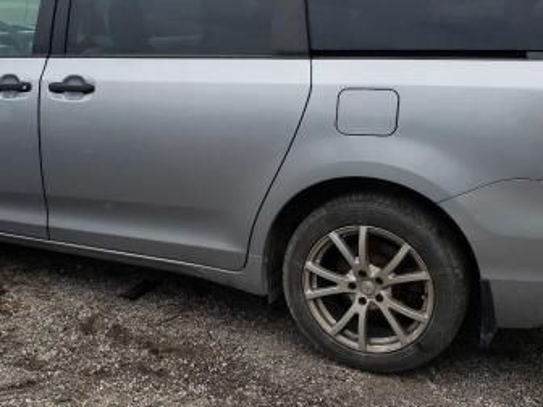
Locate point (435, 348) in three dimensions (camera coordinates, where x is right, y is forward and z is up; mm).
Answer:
(631, 3448, -557)

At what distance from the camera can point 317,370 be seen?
3.59 meters

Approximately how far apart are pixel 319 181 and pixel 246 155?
331 millimetres

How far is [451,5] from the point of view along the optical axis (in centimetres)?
331

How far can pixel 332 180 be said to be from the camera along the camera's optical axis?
3.42 metres

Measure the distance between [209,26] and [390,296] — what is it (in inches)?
53.0

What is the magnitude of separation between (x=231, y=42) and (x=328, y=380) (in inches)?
56.4

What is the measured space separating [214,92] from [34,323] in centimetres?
136

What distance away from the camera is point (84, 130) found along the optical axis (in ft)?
12.5

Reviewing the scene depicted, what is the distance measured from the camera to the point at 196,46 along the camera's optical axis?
3.67 m

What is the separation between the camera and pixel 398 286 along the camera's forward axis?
11.4 feet

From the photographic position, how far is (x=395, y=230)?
3.37m

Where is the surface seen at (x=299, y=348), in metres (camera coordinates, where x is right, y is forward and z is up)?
(0.12, 3.79, -0.62)

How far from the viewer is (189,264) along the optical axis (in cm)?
385

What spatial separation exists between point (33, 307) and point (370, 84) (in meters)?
1.95

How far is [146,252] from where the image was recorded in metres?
3.92

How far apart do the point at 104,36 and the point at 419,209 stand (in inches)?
63.3

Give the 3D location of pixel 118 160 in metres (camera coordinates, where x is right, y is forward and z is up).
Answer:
(-0.67, 3.79, 0.19)
